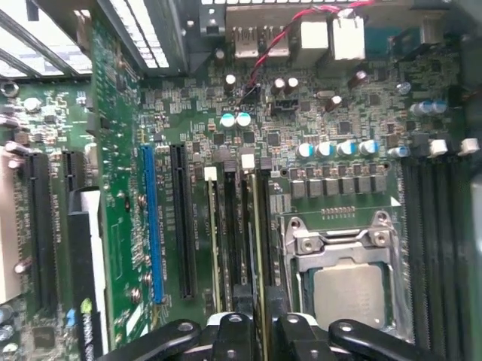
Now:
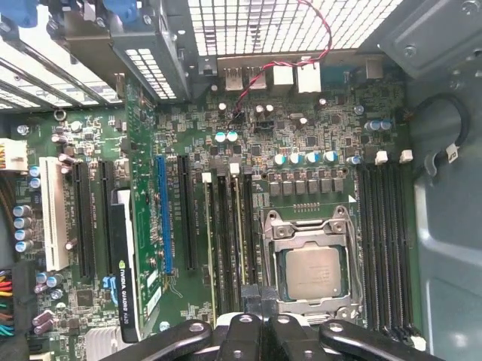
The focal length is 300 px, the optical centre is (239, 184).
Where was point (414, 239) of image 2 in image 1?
[472, 253]
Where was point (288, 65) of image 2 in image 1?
[322, 20]
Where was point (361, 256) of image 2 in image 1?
[407, 276]
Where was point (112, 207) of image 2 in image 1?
[71, 218]
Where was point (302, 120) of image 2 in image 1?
[335, 99]
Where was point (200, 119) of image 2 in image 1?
[200, 98]
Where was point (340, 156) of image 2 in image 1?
[381, 147]
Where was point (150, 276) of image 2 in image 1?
[131, 318]
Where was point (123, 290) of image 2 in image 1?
[89, 345]
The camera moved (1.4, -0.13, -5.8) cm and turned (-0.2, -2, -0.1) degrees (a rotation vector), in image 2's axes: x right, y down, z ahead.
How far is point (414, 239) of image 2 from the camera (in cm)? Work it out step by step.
Match in image 1: (472, 253)
Lens distortion: small
With the camera's turn undone = (472, 253) rotated by (0.2, 2, 0.1) degrees = (489, 254)
Shift in x = 489 - 414 = 75 px
Pixels from centre = 489 - 239 = 250 px
Depth = (focal length * move right - pixels from centre * move ahead) / shift = (300 * 1.4 - 250 * (-5.8)) / 75 = (420 - (-1450)) / 75 = 1870 / 75 = 24.9 cm
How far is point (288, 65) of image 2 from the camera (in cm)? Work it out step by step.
Match in image 1: (322, 20)
Lens distortion: small
With the camera's turn undone = (322, 20) rotated by (0.2, 2, 0.1) degrees = (334, 17)
Shift in y = 17 - 65 = -48 px
Pixels from centre = 17 - 184 = -167 px
Depth = (focal length * move down - pixels from centre * move ahead) / shift = (300 * (-0.13) - (-167) * (-5.8)) / (-48) = (-39 - 968.6) / (-48) = -1007.6 / (-48) = 21.0 cm
